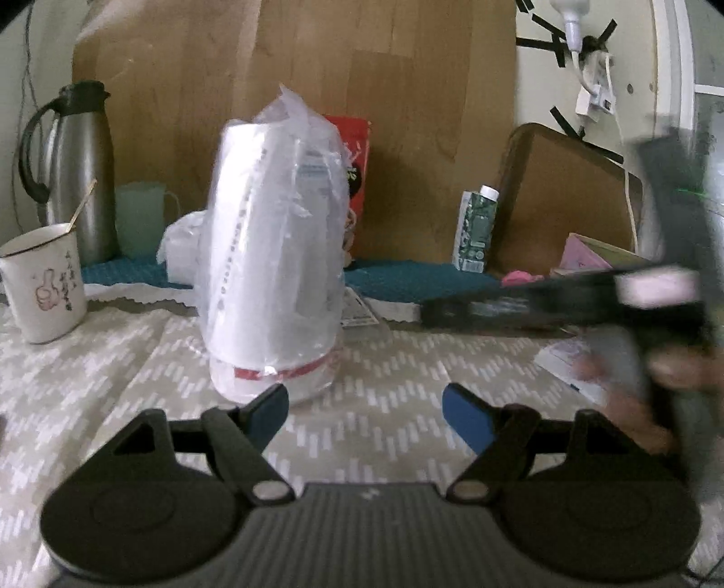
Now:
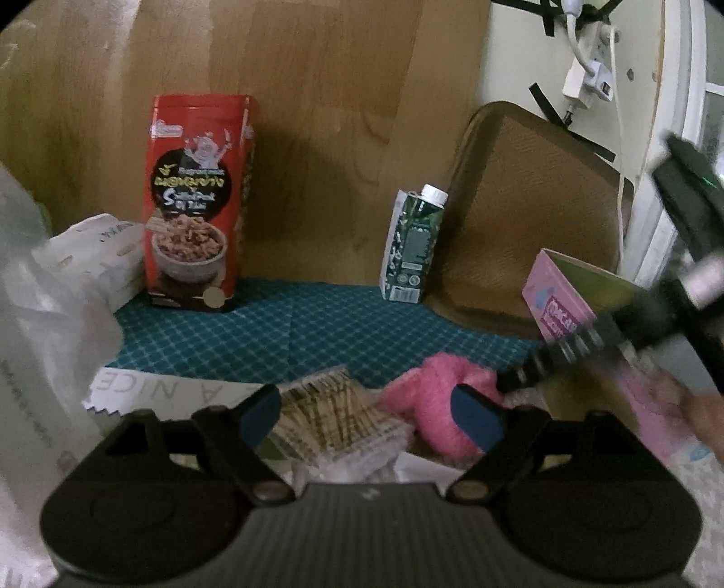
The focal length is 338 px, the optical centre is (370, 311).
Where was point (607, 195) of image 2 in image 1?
[618, 191]
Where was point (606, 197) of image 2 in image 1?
[618, 193]
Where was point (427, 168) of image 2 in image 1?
[483, 175]
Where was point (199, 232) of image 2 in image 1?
hidden
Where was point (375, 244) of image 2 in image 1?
[449, 231]
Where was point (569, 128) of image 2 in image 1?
[583, 139]
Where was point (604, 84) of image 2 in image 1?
[605, 101]
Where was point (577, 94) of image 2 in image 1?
[586, 112]
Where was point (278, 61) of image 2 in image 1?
[373, 96]
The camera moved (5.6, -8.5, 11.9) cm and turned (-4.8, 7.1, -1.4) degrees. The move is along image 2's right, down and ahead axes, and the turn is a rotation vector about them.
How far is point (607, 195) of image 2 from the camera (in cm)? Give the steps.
In image 1: (618, 191)
Lens distortion: too large to triangulate
Estimated depth ≈ 40.2 cm
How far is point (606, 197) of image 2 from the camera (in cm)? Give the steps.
In image 1: (618, 193)
Lens distortion: too large to triangulate
Estimated depth ≈ 40.4 cm
